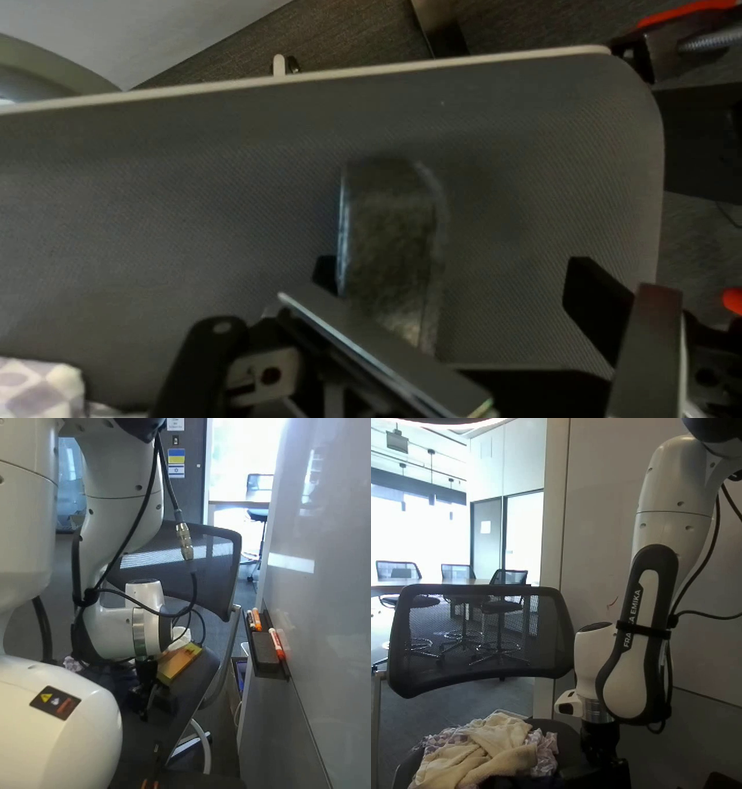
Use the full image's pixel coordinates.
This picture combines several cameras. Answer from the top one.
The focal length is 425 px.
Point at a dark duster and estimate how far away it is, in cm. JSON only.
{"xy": [388, 242], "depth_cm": 13.2}
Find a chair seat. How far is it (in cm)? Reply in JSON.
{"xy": [202, 220], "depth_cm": 16.0}
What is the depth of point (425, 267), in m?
0.136
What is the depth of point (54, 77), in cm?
18.7
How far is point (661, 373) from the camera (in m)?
0.081
